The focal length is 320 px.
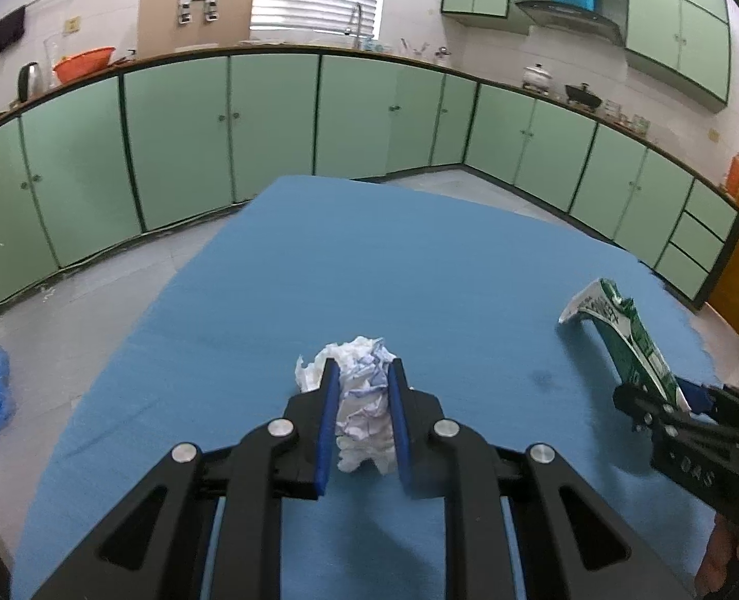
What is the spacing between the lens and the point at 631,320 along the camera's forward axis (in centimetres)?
16.7

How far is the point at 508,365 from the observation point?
7.79 inches

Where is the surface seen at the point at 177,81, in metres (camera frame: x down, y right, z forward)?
(-0.818, -0.719, 0.811)

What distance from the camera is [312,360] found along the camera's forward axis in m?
0.187

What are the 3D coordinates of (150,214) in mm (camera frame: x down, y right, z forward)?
(-353, -919, 1064)

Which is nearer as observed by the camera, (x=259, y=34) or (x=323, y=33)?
(x=259, y=34)

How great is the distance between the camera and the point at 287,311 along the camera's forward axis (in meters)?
0.216

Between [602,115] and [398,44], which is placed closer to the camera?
[602,115]

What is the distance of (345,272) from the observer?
257 mm

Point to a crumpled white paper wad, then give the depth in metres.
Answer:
[364,403], 0.114 metres

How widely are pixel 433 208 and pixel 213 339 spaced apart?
0.290m

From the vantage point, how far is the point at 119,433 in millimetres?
126

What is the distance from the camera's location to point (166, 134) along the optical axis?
0.915 m

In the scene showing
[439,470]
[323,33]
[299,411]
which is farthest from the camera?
[323,33]

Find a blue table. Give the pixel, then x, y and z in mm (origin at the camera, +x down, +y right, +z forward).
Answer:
(362, 275), at (-20, -6, 256)

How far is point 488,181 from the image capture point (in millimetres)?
2204

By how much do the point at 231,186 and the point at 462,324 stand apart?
1.351 meters

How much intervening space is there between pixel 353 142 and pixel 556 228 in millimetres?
1417

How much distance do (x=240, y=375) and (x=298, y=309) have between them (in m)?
0.066
